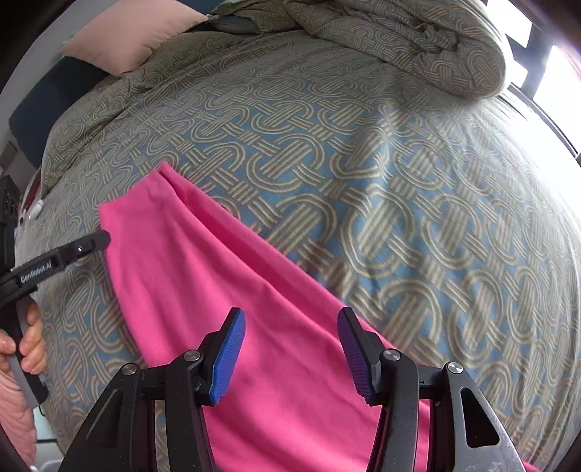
For point (213, 409) versus the patterned bedspread @ (363, 153), the deeper object is the patterned bedspread @ (363, 153).
The camera is separated from point (173, 126) by 0.28 meters.
The patterned bedspread @ (363, 153) lies at a distance from point (213, 409) of about 0.27 meters.
From the look of it, point (393, 72) is 0.31 meters from the camera.
